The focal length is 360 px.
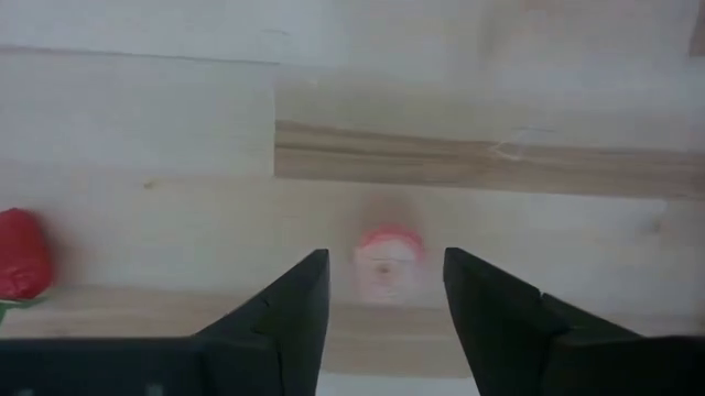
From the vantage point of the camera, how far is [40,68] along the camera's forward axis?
13.2cm

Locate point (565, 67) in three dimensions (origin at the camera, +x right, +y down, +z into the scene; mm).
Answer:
(81, -51, 135)

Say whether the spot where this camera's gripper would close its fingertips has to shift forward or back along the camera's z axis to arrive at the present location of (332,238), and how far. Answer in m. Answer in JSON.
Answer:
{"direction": "forward", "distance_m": 0.039}

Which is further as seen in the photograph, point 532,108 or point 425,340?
point 425,340

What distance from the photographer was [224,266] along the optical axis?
0.150 m

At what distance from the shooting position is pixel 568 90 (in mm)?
137

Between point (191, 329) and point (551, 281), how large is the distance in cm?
15.9

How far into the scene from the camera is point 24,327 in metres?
0.155

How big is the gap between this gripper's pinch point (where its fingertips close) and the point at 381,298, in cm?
5.2

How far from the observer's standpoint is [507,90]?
0.449 ft

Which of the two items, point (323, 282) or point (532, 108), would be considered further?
point (532, 108)

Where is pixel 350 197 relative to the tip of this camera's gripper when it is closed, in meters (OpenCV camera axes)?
(-0.012, -0.019, 0.036)

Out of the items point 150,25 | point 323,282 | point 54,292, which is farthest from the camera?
point 54,292

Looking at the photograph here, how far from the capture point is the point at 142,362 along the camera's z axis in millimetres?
35

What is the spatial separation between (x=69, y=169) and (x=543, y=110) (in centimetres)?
18.8

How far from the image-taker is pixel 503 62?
13.5 centimetres

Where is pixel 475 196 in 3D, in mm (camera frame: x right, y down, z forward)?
(50, -1, 146)

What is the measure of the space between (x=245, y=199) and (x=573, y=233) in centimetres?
13.8

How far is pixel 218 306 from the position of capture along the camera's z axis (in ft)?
0.506

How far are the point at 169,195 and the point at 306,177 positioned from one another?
0.056 m

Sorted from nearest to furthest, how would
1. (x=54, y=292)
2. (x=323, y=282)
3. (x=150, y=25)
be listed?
(x=323, y=282) → (x=150, y=25) → (x=54, y=292)

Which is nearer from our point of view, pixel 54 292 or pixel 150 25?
pixel 150 25

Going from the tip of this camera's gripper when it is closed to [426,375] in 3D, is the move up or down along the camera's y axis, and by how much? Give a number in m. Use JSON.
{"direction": "down", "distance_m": 0.063}

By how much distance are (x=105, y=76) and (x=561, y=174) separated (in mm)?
181

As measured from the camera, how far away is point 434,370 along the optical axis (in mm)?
164

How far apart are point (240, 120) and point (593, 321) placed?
125mm

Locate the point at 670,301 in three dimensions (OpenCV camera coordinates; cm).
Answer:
(14.1, 4.6, 15.8)
